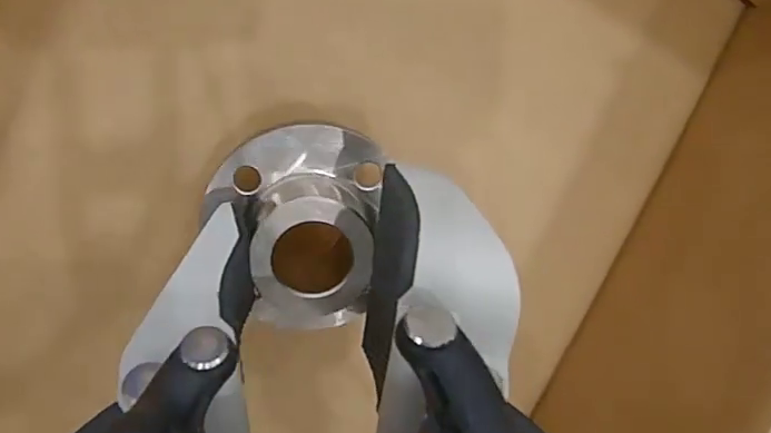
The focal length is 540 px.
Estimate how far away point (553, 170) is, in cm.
16.3
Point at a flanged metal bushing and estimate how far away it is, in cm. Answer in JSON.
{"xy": [305, 259], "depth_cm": 14.3}
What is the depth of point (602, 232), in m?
0.169
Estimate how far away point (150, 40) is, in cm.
14.2
